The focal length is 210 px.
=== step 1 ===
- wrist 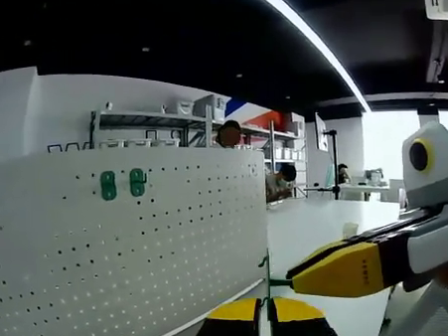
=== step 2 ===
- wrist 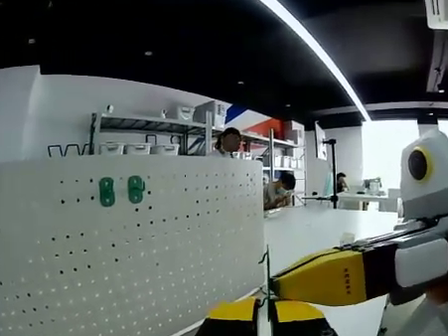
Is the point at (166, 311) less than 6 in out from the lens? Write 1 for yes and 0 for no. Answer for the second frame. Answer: 0
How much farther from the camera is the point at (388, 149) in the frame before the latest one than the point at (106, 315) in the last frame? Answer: 151.1 in
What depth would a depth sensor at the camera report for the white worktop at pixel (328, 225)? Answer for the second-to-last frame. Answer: ~40.2 in
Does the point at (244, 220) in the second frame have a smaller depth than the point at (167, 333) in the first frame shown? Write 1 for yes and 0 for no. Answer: 0
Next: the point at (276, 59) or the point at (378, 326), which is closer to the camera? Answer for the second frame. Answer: The point at (378, 326)
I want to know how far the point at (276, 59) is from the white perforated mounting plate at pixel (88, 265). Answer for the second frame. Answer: ~126.1 in
